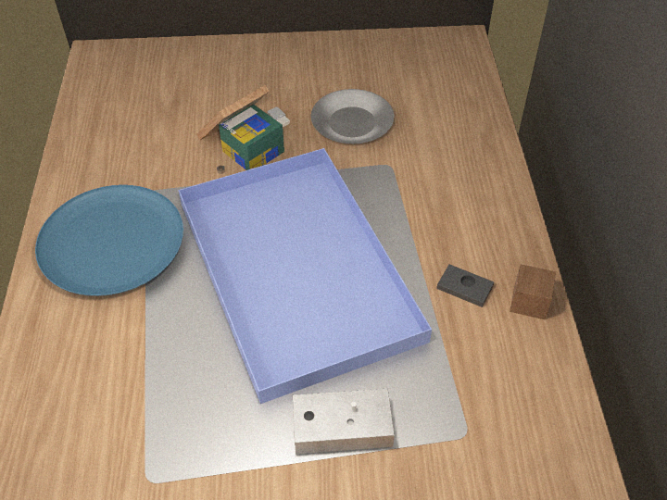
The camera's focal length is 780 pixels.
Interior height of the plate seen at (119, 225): 1.4 cm
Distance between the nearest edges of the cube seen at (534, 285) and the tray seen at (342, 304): 12.7 cm
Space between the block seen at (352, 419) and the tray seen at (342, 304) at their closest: 2.0 cm
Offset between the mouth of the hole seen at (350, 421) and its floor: 0.6 cm
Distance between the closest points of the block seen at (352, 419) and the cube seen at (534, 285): 22.6 cm
